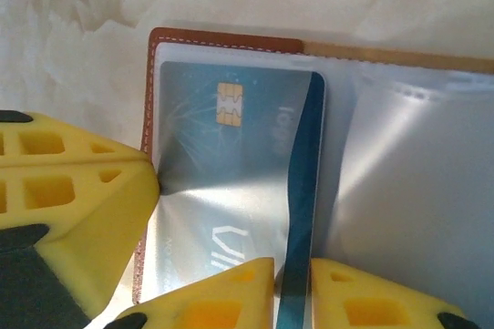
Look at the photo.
I'm the arm. In my wrist camera, how far is the blue credit card at 239,157 above or below where I'm pointing? Roughly is fine. -> 24 millimetres up
please estimate depth for the small reddish-brown leather card holder at 228,41
Roughly is fine. -> 106 millimetres
The gripper needs to line up with the small reddish-brown leather card holder at 228,41; what side-to-side move does that take? Roughly is fine. -> 19 millimetres left
how far away is the blue credit card at 239,157 from the camera in this shot
Roughly is fine. -> 101 millimetres
How much lateral travel brings the tool tip in line with the blue credit card at 239,157? Roughly is fine. -> 15 millimetres left
